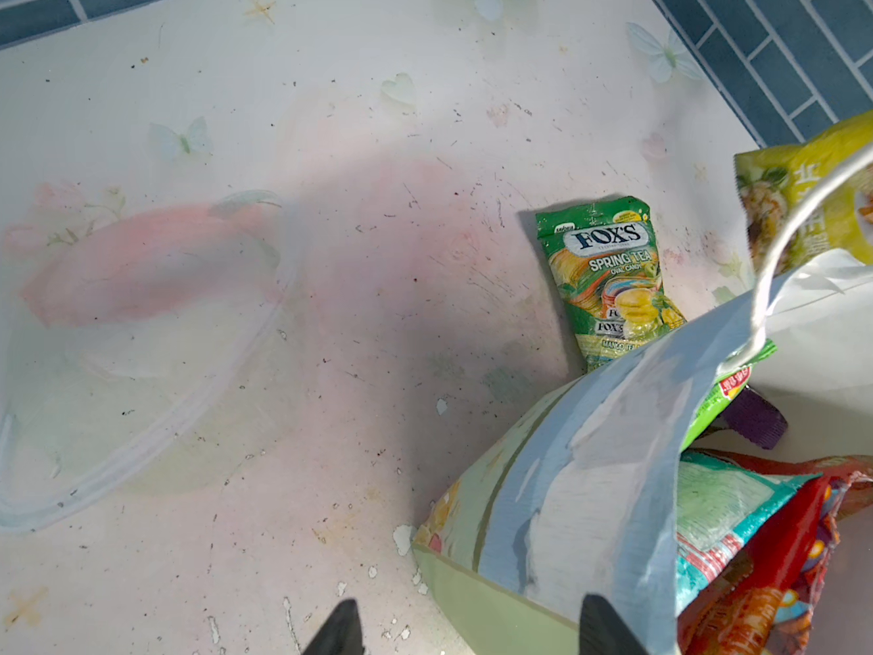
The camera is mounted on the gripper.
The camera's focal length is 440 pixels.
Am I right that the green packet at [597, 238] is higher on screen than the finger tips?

Yes.

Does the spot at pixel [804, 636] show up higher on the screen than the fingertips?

No.

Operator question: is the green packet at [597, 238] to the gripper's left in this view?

no

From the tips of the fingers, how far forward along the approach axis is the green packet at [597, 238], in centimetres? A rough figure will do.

Still 36 centimetres.

